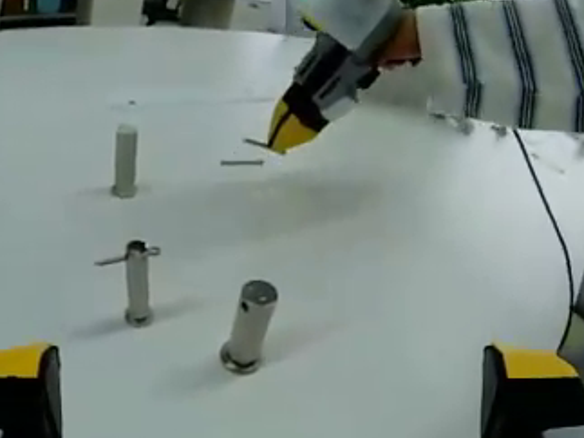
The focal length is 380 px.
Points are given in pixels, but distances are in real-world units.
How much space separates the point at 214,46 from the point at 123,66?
0.336m

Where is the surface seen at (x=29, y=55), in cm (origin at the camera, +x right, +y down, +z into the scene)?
(-51.5, -31.3, 57.3)

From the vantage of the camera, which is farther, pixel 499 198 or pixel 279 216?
pixel 499 198

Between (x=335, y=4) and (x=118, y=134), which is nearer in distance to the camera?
(x=335, y=4)

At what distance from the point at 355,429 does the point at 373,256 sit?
0.179 meters

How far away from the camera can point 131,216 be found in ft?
1.019

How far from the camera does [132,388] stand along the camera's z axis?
193 millimetres

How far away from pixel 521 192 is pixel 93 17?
2.803 m

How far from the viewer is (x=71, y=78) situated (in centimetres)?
51.8

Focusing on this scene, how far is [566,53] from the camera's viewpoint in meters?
0.227

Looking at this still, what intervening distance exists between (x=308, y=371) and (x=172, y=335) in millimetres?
91

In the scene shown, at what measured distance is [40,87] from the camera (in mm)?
466

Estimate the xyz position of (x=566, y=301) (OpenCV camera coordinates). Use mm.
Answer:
(337, 108, 374)

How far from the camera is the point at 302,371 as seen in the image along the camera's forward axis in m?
0.237

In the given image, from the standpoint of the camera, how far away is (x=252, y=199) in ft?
1.250

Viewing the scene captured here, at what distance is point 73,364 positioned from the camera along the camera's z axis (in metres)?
0.189

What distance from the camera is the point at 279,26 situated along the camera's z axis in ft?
11.503

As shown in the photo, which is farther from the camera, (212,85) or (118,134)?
(212,85)

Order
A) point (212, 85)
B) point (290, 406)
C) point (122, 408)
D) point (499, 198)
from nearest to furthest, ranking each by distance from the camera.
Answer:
1. point (122, 408)
2. point (290, 406)
3. point (499, 198)
4. point (212, 85)

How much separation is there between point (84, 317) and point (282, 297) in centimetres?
14.5

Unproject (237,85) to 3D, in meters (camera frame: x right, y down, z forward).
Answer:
(-0.098, -0.242, 0.665)

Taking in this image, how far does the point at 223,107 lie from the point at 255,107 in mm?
59

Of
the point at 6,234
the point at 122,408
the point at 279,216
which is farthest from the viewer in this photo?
the point at 279,216
